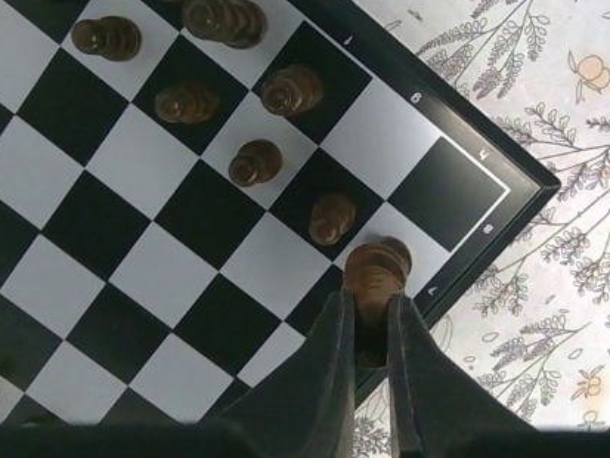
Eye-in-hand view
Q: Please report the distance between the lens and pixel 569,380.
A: 25.6 centimeters
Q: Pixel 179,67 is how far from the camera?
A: 23.3 centimeters
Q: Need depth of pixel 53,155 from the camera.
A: 25.0 centimeters
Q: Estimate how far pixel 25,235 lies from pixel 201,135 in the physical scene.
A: 8.2 centimeters
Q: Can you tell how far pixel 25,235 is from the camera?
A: 26.0 centimeters
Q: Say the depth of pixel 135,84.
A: 23.8 centimeters
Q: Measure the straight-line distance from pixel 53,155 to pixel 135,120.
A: 3.5 centimeters
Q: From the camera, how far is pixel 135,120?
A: 24.1 centimeters
